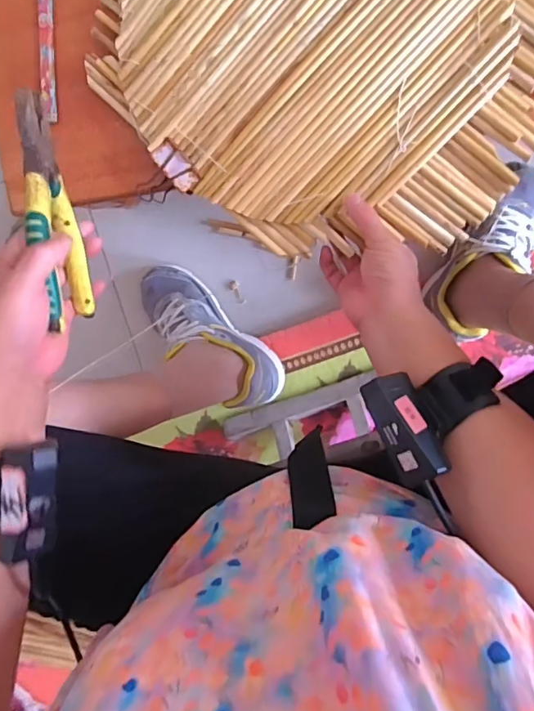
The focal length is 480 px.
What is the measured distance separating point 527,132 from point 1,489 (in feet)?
1.588

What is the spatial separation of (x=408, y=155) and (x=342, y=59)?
104mm

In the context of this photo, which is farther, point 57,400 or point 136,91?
point 57,400

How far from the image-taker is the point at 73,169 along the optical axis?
47.0 centimetres

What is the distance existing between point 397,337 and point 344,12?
0.288 metres

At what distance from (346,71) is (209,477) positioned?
0.422 meters

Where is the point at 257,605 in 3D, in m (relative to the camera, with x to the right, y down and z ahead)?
(-0.005, 0.136, 0.292)

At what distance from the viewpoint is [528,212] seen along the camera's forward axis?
22.73 inches

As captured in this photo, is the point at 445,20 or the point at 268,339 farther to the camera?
the point at 268,339

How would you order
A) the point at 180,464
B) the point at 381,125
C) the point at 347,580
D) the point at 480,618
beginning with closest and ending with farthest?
the point at 480,618 → the point at 347,580 → the point at 381,125 → the point at 180,464

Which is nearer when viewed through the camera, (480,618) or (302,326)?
(480,618)

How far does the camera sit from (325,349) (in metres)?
0.700

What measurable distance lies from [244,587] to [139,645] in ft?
0.217

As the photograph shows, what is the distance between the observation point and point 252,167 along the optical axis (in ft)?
1.390

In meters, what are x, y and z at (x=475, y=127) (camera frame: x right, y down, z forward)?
(0.184, -0.201, 0.392)

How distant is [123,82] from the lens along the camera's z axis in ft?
1.395

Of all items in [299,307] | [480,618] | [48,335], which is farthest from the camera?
[299,307]

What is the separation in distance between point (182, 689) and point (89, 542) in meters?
0.275

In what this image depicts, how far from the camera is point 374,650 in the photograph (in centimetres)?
21.9

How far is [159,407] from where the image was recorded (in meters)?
0.563

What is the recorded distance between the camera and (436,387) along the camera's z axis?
346 mm

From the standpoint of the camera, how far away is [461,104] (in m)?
0.381

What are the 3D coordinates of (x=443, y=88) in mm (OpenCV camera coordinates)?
(153, -230, 379)
